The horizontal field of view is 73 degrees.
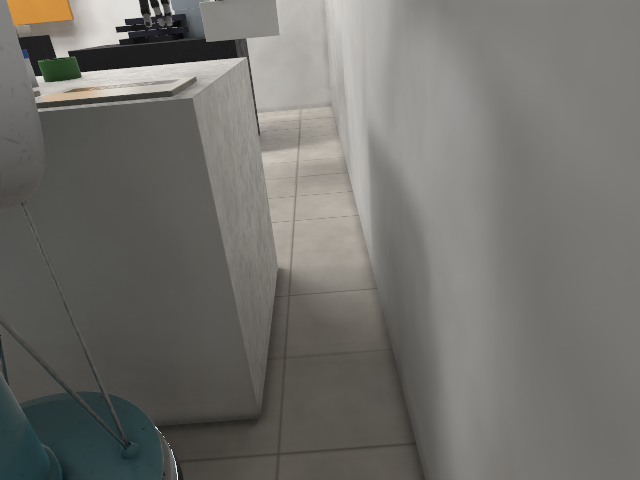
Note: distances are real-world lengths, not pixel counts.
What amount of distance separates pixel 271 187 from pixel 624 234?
225.8 centimetres

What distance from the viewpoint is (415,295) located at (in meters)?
0.81

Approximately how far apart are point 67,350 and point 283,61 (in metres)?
3.72

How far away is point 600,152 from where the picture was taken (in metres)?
0.24

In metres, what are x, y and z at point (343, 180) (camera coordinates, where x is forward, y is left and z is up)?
(2.430, -0.131, 0.331)

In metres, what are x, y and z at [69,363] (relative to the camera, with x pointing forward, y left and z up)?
(0.947, 0.543, -0.268)

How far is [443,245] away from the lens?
586mm

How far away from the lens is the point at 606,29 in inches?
8.99

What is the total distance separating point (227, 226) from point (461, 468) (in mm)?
574

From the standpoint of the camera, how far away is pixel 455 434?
1.992 feet

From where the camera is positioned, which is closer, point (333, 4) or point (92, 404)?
point (92, 404)

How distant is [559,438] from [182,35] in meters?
3.32

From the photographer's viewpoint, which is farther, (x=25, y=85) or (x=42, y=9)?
(x=42, y=9)

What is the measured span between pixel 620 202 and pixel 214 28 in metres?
2.36

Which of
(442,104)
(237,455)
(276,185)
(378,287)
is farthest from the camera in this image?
(276,185)

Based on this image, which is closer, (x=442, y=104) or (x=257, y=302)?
(x=442, y=104)

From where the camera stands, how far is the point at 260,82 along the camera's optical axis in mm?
4192

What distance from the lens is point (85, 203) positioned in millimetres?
776

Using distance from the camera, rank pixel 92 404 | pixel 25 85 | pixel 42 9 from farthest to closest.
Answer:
pixel 42 9, pixel 92 404, pixel 25 85

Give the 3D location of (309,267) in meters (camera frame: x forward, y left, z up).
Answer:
(1.635, 0.039, -0.103)

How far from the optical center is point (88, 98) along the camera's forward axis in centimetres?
72.3

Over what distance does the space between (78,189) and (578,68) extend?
76.7 cm

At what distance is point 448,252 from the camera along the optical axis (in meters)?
0.56
